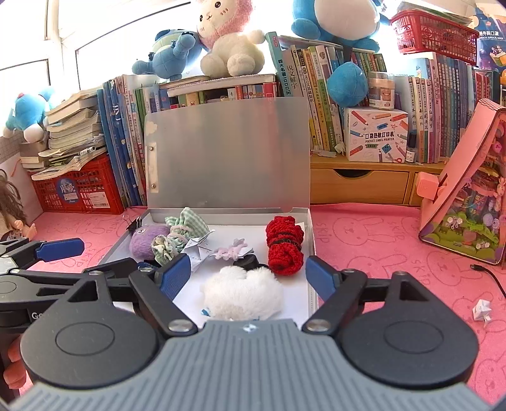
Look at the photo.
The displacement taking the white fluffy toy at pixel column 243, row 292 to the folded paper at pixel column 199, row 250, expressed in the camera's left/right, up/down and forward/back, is 63 millimetres to the left, 26 millimetres up and 83 millimetres forward.
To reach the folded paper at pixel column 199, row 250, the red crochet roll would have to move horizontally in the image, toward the left.
